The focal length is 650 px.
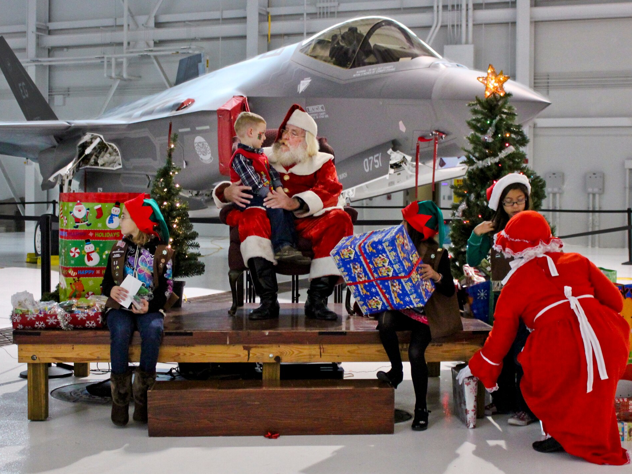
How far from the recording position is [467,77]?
23.0 ft

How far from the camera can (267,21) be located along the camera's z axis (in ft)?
56.9

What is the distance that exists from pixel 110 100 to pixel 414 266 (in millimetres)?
17254

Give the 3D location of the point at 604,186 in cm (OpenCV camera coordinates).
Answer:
(681, -118, 1547)

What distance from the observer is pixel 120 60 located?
60.6 feet

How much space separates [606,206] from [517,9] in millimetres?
5067

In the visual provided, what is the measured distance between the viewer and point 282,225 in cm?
384

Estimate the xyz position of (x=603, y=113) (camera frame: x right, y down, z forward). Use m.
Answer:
(6.81, -2.93, 15.53)

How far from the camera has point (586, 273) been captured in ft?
9.60

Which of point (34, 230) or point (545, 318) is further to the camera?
point (34, 230)

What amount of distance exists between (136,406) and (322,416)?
37.5 inches

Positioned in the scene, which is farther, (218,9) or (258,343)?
(218,9)

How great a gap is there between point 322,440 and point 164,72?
1646 cm

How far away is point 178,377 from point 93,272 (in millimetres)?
839

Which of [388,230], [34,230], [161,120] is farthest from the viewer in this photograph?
[34,230]

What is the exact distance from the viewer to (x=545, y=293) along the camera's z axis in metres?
2.93

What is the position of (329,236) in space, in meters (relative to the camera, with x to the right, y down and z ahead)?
(0.08, -0.01, 3.85)

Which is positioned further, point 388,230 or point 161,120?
point 161,120

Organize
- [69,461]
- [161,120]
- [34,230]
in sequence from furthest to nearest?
1. [34,230]
2. [161,120]
3. [69,461]

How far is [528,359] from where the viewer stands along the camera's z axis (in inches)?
116

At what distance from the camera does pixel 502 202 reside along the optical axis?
368cm

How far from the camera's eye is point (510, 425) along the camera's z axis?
11.0ft

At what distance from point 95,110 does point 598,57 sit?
1363cm
